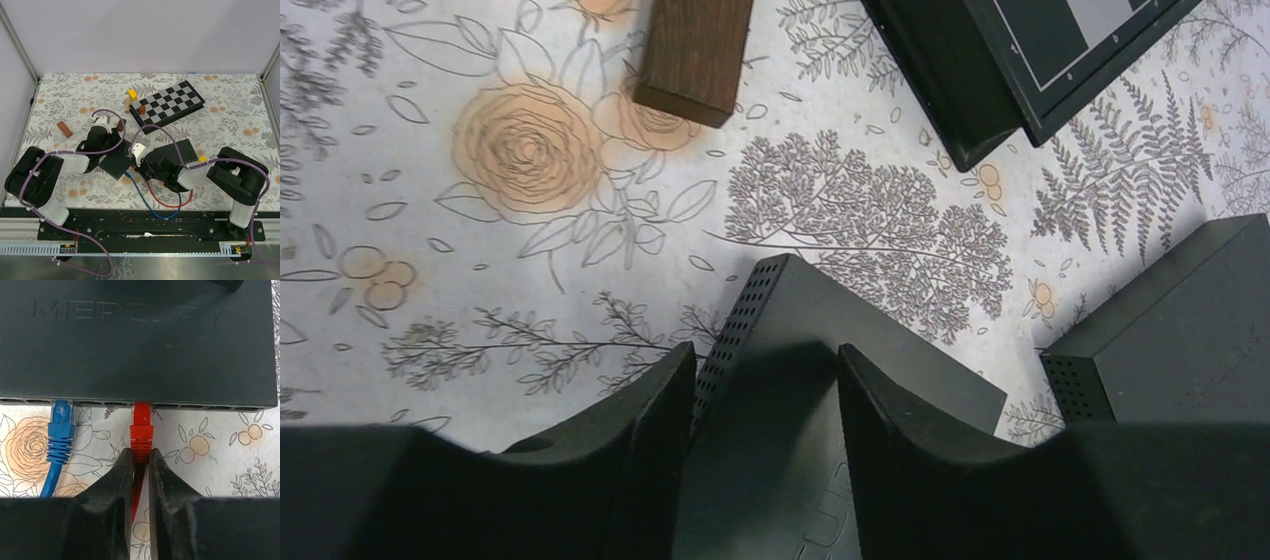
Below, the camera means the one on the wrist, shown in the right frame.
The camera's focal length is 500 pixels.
Give the lateral move that would center the gripper on the brown wooden block near (694, 59). [millimetres] Count left as positive. 23
Work out how far the brown wooden block near (694, 59) is from the camera's viewpoint. [millimetres] 150
